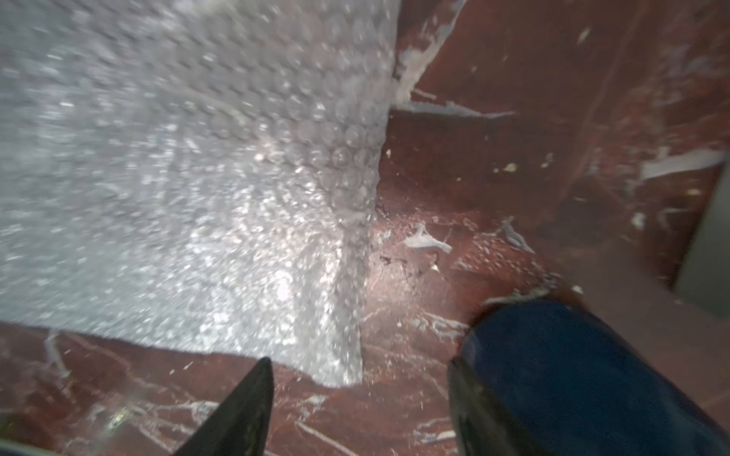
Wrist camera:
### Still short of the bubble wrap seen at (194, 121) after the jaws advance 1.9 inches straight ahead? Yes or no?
yes

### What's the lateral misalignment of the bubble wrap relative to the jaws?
3.3 inches left

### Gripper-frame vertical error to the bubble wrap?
2.9 inches up

